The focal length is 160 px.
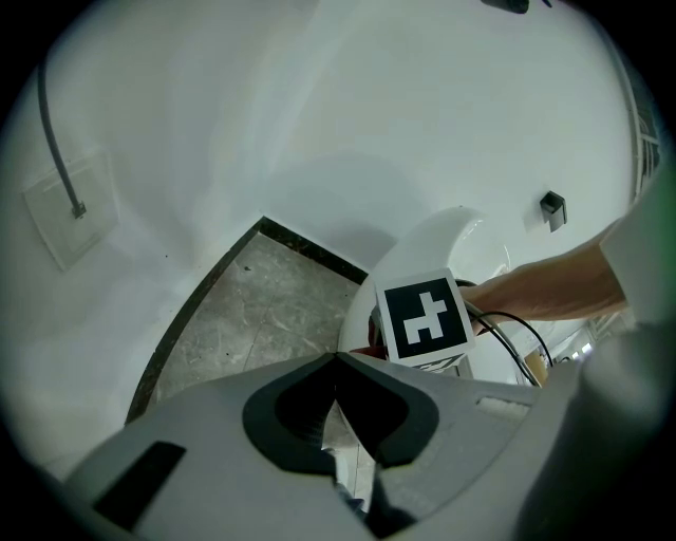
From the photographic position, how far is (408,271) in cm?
36.2

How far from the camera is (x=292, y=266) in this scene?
69.8cm

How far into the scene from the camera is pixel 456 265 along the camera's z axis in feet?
1.212

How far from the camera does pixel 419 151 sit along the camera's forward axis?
0.449 metres

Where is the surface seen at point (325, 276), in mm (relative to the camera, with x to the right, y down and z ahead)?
(-63, 24, 784)

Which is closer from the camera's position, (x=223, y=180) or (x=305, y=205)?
(x=223, y=180)

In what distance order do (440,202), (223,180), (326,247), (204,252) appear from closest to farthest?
(223,180) < (204,252) < (440,202) < (326,247)

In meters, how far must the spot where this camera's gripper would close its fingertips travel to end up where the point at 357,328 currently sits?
0.355

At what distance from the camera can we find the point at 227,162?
264 millimetres

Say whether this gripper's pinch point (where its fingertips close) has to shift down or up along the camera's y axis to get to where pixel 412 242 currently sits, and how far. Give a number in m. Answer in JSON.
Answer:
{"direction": "up", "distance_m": 0.132}

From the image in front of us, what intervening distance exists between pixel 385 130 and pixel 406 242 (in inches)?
15.45

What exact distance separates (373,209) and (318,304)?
17.77 inches

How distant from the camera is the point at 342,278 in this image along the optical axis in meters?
0.847

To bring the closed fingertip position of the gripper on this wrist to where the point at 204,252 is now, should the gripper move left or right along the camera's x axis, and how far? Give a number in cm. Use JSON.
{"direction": "left", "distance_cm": 36.3}

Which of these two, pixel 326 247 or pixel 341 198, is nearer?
pixel 341 198

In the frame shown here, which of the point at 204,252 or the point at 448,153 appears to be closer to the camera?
the point at 204,252

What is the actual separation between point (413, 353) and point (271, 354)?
0.461 m

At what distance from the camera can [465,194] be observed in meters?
0.521

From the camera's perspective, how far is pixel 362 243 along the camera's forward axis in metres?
0.724

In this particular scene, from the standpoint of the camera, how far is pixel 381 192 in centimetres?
56.7

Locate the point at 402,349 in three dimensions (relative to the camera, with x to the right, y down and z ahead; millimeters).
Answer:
(44, 53, 98)

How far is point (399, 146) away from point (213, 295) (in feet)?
2.606

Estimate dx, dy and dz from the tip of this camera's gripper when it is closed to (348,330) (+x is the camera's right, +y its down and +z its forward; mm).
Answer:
(23, 137, 387)

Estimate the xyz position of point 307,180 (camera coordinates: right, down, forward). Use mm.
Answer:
(-117, -351, 555)

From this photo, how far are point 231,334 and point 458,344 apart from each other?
51.7 centimetres

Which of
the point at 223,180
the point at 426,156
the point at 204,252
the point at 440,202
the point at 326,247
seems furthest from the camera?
the point at 326,247

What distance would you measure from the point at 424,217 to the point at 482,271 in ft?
1.088
